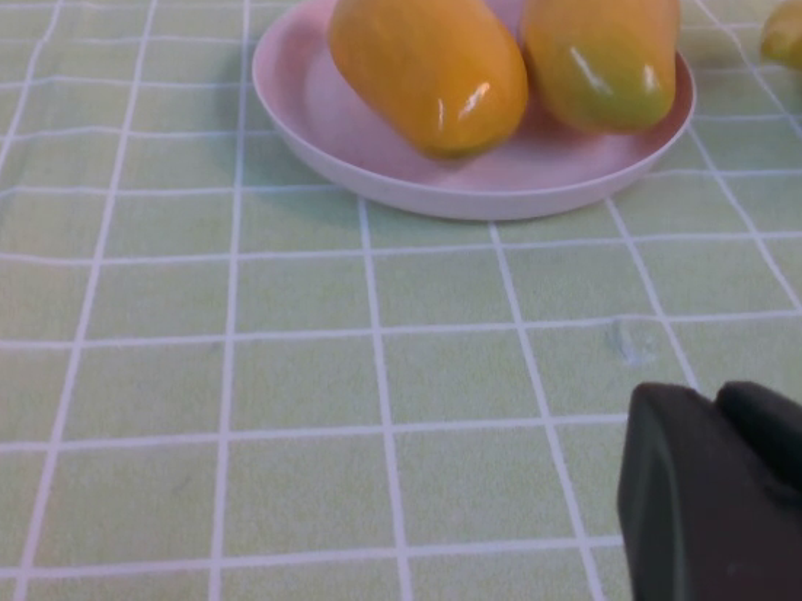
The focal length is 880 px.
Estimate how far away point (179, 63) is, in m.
0.421
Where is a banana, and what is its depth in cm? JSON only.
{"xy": [796, 40], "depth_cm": 37.6}
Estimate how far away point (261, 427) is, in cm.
26.1
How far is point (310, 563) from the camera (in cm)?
22.9
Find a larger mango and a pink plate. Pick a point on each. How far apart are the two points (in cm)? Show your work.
Larger mango: pixel (421, 48), depth ~ 33.0 cm
Pink plate: pixel (550, 170), depth ~ 35.4 cm
Difference across the image ~ 6.9 cm
Depth difference = 35.4 - 33.0 = 2.4 cm
Total distance = sqrt(difference across the image**2 + depth difference**2) = sqrt(6.9**2 + 2.4**2) = 7.3 cm
